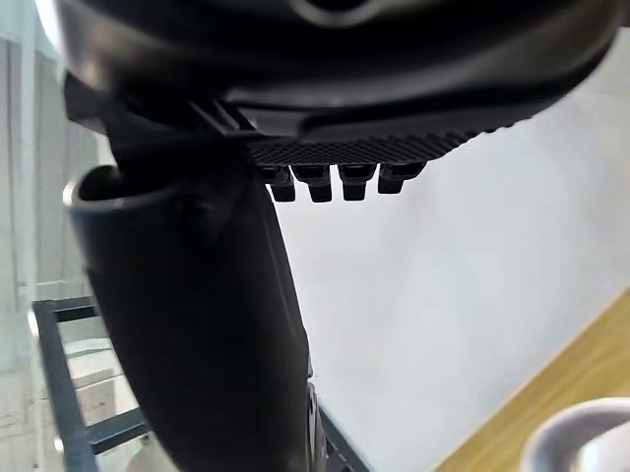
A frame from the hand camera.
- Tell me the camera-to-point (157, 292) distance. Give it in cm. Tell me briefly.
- Maybe 5.5 centimetres.
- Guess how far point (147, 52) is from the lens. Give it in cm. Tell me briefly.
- It's roughly 4.4 centimetres from the lens.
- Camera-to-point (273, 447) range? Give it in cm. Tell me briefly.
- That's 7.0 centimetres.
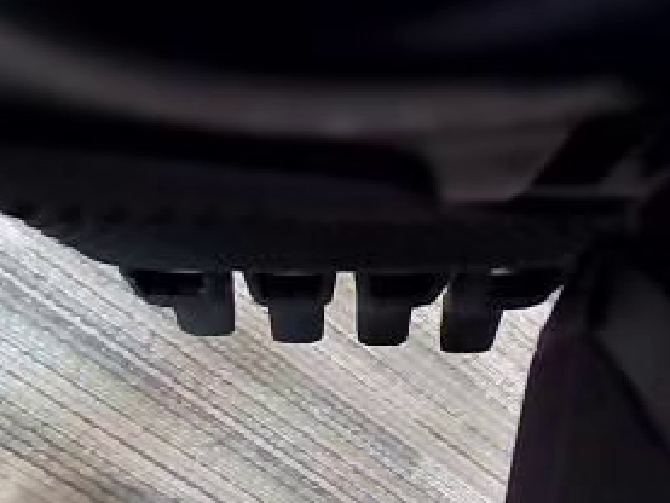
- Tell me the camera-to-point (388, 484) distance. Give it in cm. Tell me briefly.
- Maybe 47.9 centimetres.
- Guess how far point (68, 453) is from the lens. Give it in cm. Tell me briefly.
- It's roughly 41.7 centimetres from the lens.
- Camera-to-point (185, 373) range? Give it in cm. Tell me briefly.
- That's 45.7 centimetres.
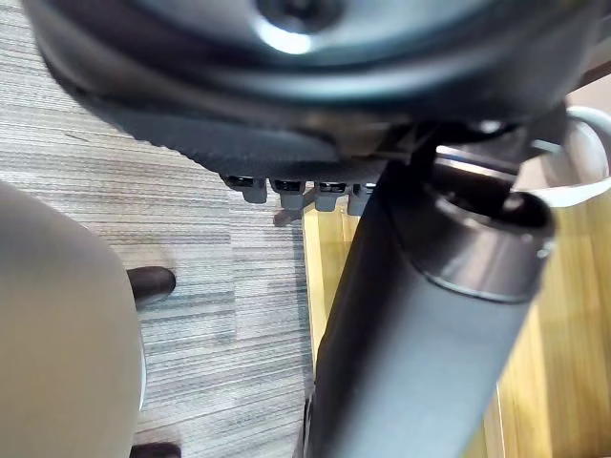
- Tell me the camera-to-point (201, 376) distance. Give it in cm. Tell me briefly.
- Maybe 53.0 centimetres.
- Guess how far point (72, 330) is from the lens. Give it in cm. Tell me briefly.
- It's roughly 14.4 centimetres from the lens.
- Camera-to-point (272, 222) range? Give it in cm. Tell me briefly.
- That's 61.4 centimetres.
